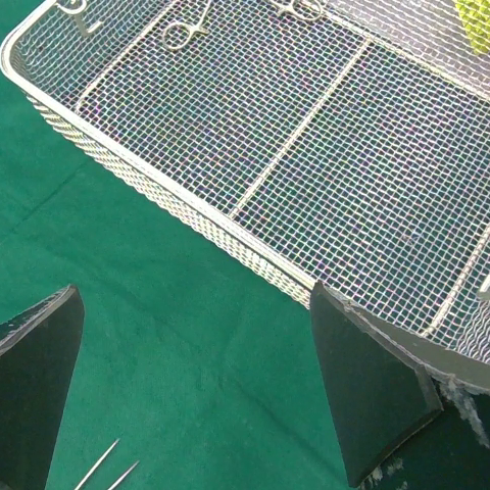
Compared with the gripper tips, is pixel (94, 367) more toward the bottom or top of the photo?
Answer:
bottom
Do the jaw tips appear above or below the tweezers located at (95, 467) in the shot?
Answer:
above
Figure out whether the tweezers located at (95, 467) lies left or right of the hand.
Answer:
left
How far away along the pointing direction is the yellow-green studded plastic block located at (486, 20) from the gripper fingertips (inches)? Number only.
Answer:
9.8
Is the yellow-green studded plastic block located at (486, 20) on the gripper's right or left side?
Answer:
right
